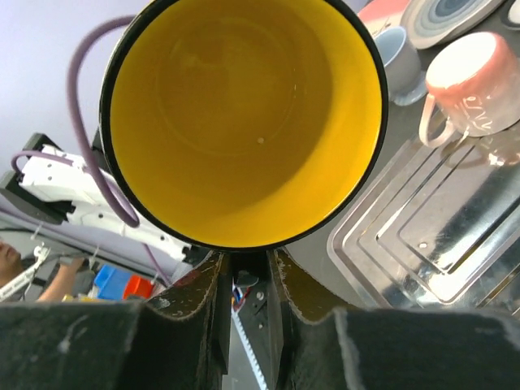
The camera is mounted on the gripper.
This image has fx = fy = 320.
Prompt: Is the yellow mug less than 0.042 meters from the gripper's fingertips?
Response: no

